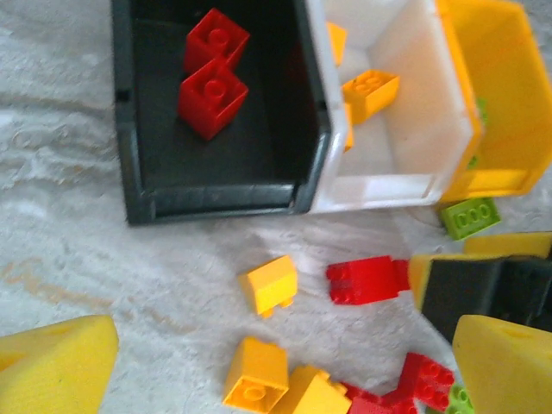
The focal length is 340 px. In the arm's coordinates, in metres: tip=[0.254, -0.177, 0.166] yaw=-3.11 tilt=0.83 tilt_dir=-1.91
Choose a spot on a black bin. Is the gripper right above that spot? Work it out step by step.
Black bin: at (138, 185)
Where the gripper would land: (203, 323)
Gap right in the image ≈ -0.049 m
Gap up in the image ≈ 0.073 m
Image right, in the arm's axes = (cos(yaw), sin(yaw)) = (cos(-3.11), sin(-3.11)) = (-1.000, -0.032)
Image up, in the arm's axes = (-sin(yaw), cos(yaw)) = (0.032, -1.000)
Move = gap right * image right + gap up * image up = -0.049 * (-1.000, -0.032) + 0.073 * (0.032, -1.000) = (0.051, -0.071) m
Goal = tip + move = (0.254, -0.177) + (0.051, -0.071) = (0.305, -0.248) m
Distance to move = sqrt(0.051^2 + (-0.071)^2) = 0.087 m
Lined up (within 0.02 m)? 0.087 >= 0.02, so no
